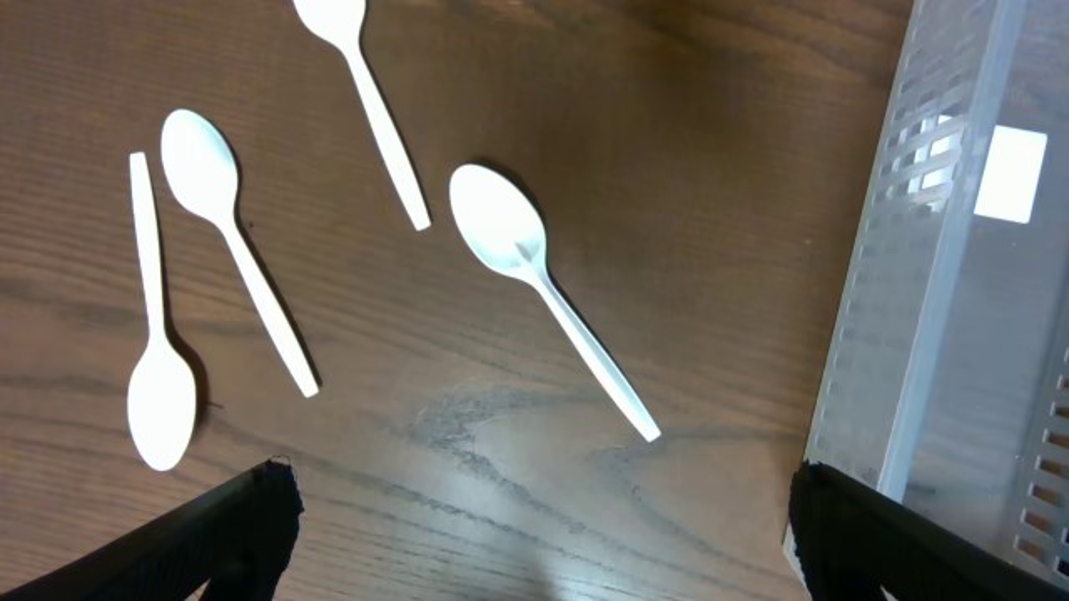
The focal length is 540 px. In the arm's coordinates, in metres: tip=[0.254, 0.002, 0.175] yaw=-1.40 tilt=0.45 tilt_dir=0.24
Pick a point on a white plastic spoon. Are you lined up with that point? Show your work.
White plastic spoon: pixel (339, 27)
Where the gripper would land: (547, 364)
Gap right in the picture: about -0.110 m
Gap up in the picture: about 0.174 m
Picture right, in the arm's axes = (cos(yaw), sin(yaw)) = (cos(-1.40), sin(-1.40)) = (0.170, -0.985)
Picture up, in the arm's axes = (-sin(yaw), cos(yaw)) = (0.985, 0.170)
Move = gap right * picture right + gap up * picture up = -0.110 * (0.170, -0.985) + 0.174 * (0.985, 0.170) = (0.153, 0.138) m
Goal = tip + move = (0.254, 0.002) + (0.153, 0.138) = (0.407, 0.140) m
Length of the move = sqrt(0.153^2 + 0.138^2) = 0.206 m
Lined up (within 0.02 m)? 0.206 >= 0.02, so no
